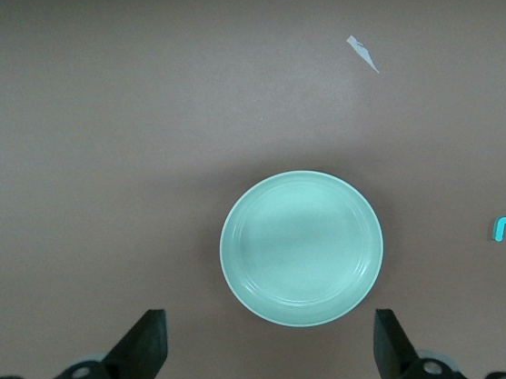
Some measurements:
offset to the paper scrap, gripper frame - 3.1 in right, 8.2 in up, 10.5 in forward.
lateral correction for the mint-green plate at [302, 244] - 0.8 in right.
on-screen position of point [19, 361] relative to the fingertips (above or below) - Below.
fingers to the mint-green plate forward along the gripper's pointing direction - 11.1 in.
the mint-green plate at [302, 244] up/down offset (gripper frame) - 1.5 in down.
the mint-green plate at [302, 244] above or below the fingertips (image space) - Above.
